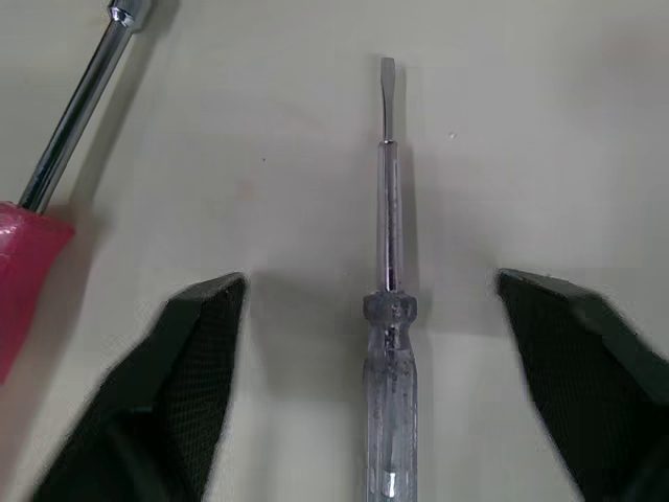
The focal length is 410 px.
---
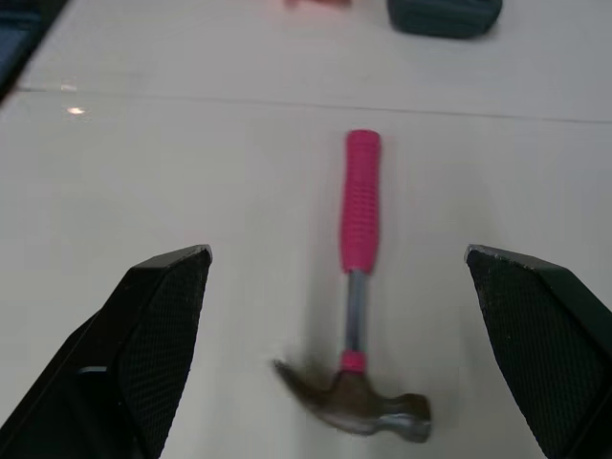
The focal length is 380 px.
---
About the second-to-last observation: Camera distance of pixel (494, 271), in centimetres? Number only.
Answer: 10.2
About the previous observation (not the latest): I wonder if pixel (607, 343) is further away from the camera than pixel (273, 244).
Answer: nope
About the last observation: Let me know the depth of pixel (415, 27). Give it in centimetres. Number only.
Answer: 32.7
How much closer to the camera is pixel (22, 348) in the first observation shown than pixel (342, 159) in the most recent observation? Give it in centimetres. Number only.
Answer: 15.2
